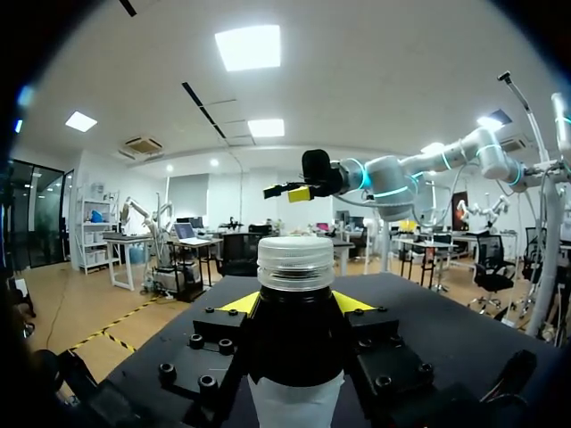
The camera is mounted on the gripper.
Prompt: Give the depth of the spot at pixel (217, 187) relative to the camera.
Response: Roughly 482.9 centimeters from the viewpoint.

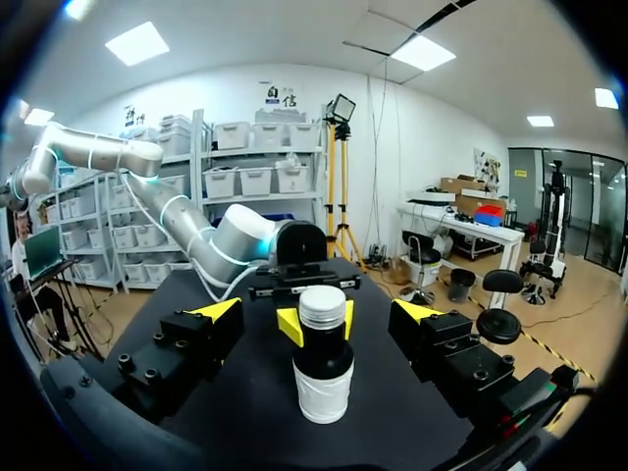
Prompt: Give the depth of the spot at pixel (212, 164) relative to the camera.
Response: Roughly 176.9 centimeters from the viewpoint.

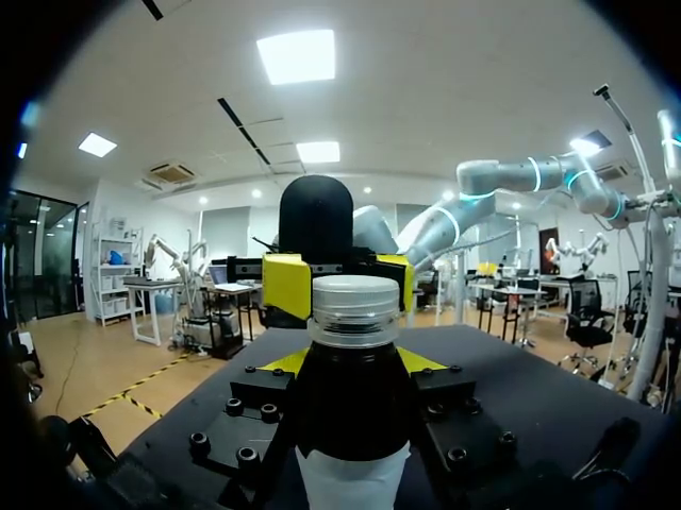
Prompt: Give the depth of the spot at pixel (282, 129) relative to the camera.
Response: Roughly 230.3 centimeters from the viewpoint.

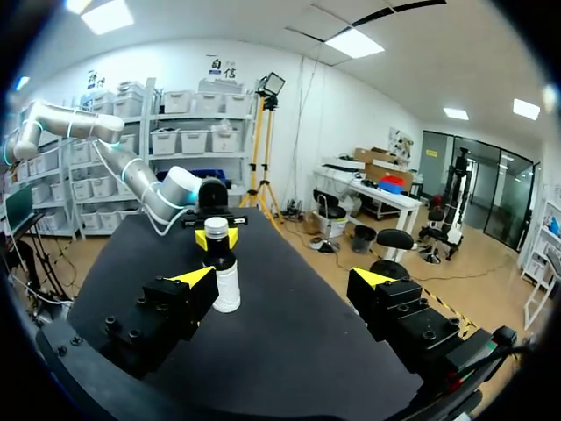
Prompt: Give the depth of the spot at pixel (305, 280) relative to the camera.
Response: Roughly 45.7 centimeters from the viewpoint.

